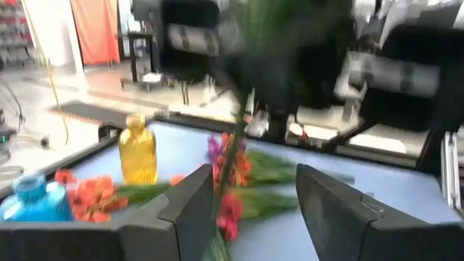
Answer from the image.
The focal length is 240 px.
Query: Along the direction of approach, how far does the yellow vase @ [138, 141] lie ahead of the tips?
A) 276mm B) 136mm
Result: A)
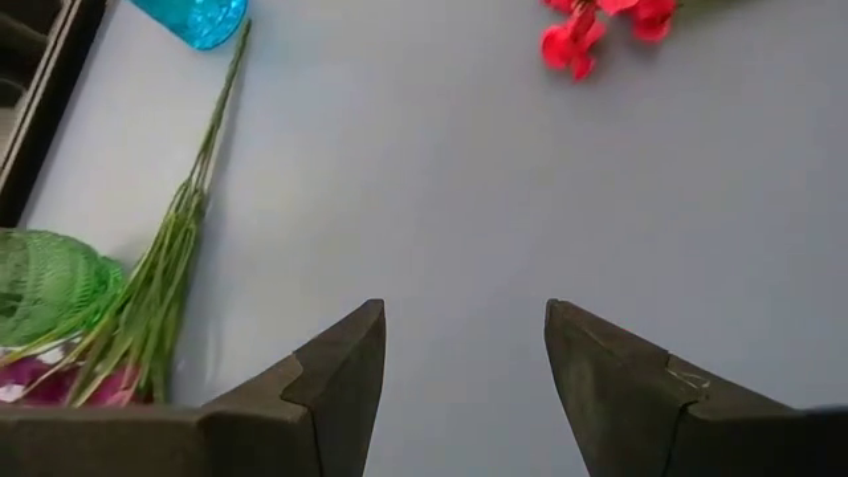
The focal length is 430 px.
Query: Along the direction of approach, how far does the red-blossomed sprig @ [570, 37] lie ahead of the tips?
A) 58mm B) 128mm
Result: B)
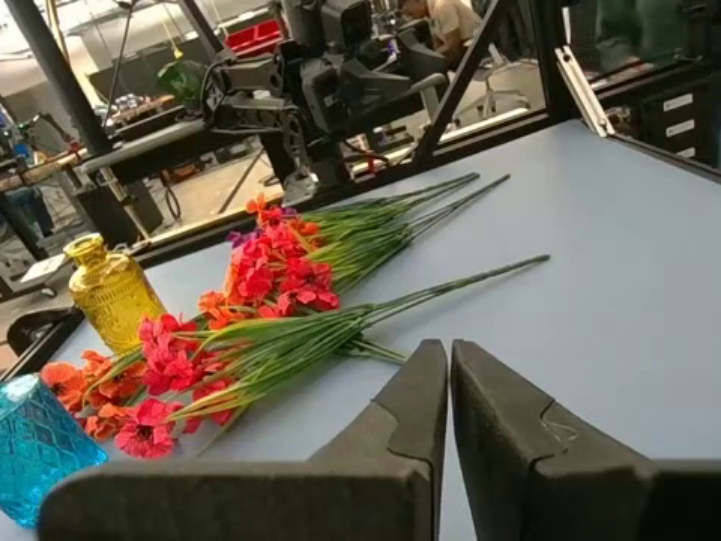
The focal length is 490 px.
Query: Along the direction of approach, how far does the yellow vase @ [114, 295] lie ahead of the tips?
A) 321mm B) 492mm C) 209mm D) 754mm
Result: A)
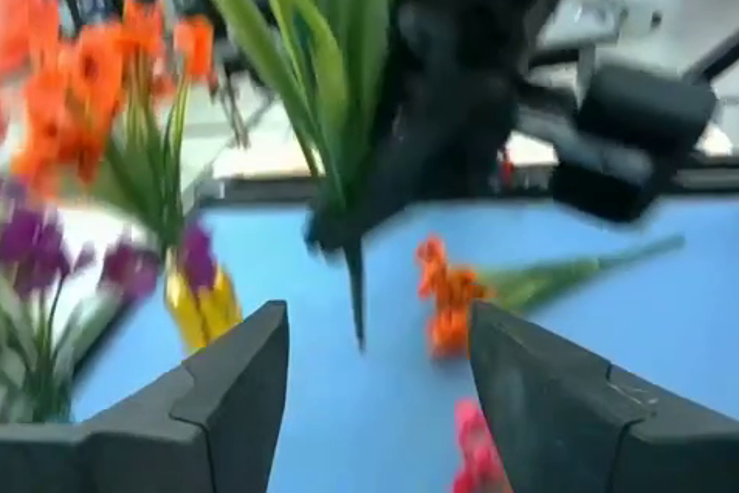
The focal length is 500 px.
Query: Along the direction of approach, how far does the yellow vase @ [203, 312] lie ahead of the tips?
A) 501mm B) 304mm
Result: B)
